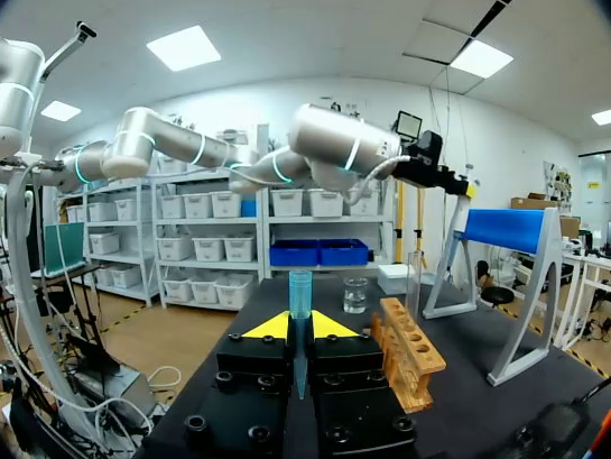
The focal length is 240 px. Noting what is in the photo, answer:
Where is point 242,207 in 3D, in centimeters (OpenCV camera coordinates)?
(-57.0, -20.4, 209.8)

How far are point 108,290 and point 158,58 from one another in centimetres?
281.5

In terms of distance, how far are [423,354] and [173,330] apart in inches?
83.58

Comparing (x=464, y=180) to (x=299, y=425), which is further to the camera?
(x=464, y=180)

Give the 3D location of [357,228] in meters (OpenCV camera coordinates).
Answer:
(0.565, -0.013, 2.559)

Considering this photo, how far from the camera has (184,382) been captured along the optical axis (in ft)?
3.609

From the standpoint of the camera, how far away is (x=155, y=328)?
1710mm

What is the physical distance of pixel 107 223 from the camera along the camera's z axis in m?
2.106

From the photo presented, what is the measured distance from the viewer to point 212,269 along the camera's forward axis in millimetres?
2441

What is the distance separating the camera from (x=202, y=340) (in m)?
1.631

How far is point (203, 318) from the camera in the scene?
6.665ft

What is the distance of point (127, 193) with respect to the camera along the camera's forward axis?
8.313ft

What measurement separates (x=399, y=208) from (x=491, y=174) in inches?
74.04

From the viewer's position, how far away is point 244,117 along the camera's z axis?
8.152 feet

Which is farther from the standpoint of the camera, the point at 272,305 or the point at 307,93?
the point at 307,93

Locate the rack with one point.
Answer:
(408, 352)

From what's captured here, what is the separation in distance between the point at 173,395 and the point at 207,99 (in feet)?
10.011

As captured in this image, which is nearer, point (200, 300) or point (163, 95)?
point (200, 300)
